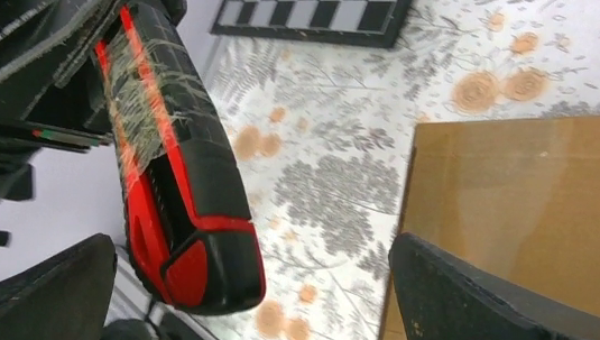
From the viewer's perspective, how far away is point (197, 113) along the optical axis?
0.422 feet

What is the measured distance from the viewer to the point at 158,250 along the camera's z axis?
0.12 meters

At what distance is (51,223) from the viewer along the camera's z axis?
2.264 ft

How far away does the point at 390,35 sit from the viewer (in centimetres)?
50.5

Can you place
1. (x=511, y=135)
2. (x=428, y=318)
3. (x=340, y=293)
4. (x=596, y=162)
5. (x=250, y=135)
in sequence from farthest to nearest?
1. (x=250, y=135)
2. (x=340, y=293)
3. (x=511, y=135)
4. (x=596, y=162)
5. (x=428, y=318)

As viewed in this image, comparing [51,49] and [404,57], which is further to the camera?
[404,57]

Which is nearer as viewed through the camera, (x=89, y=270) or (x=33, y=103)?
(x=89, y=270)

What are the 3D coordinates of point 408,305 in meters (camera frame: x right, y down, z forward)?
(0.029, 0.037, 0.135)

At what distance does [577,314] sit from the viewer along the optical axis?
0.09 metres

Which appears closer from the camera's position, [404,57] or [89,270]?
[89,270]

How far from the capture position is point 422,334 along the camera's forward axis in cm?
12.4

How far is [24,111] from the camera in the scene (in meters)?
0.18

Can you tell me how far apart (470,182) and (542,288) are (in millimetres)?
63

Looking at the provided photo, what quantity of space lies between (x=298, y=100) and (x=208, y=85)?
18.3 cm

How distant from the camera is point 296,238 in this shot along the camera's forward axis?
20.72 inches

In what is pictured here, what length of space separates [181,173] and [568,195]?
0.19 meters

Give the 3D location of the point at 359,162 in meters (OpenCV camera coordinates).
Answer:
(0.059, -0.008, 0.506)

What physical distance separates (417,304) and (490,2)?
41.6 cm

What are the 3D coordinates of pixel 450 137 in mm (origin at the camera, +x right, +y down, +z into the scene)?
(83, -18, 279)

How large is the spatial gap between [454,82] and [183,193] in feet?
1.31

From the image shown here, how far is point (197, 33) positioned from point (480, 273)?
0.69m

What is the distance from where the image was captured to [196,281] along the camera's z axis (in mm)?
111

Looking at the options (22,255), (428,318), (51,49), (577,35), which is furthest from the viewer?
(22,255)
